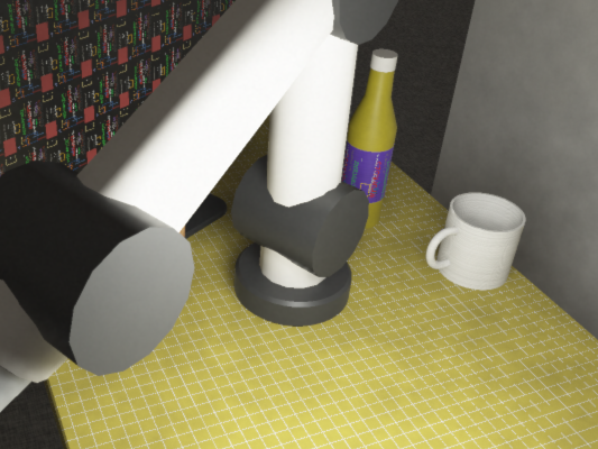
From the camera, how far is the bottle near (373, 135) (inches)?
Answer:
37.7 inches, roughly.
With the monitor near (44, 54) as zero, what's the depth of the point at (450, 269) (inches)?
Answer:
Just about 7.1 inches.
Please compute the straight-line distance between the mug near (475, 246) and the bottle near (373, 135). Report lengths in inches.
Answer:
I get 7.1 inches.
camera to the mug near (475, 246) distance pls
Report lengths in inches.
Answer:
I'd say 36.1 inches.
The point at (226, 228) or the point at (269, 205), which one's closer?
Answer:
The point at (269, 205) is in front.
How far is the point at (226, 228) located from the monitor near (44, 54) (inches)?
Answer:
That's roughly 13.2 inches.
Between the point at (474, 230) and the point at (338, 149), which is further from where the shot was taken?
Answer:
The point at (474, 230) is deeper.
What distance is the point at (65, 30) from the camera at (inches)?
Answer:
I'd estimate 30.8 inches.
